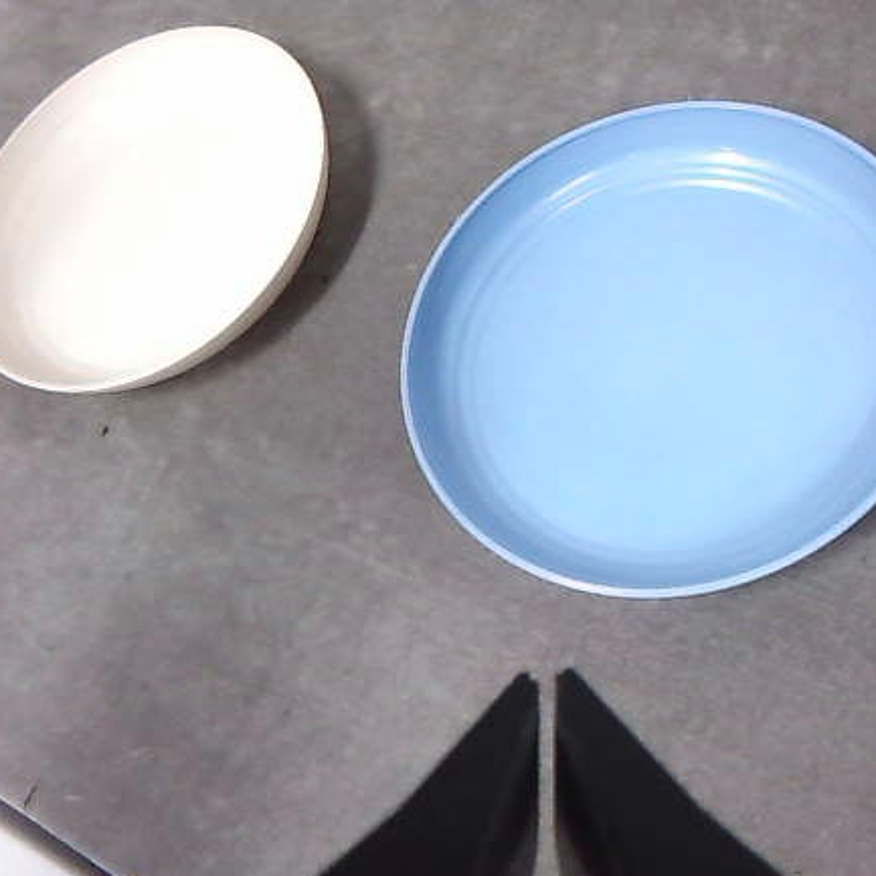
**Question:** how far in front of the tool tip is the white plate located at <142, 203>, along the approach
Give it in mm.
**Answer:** Around 370 millimeters to go.

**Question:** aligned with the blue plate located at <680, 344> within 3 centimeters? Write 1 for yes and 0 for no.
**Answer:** 0

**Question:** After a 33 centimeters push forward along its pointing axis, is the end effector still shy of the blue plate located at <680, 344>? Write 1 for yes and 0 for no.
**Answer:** 0

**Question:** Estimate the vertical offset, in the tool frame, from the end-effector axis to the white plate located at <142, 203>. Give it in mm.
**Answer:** Go 37 millimeters up.

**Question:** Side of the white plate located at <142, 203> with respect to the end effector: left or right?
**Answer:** Left, as far as I can tell.

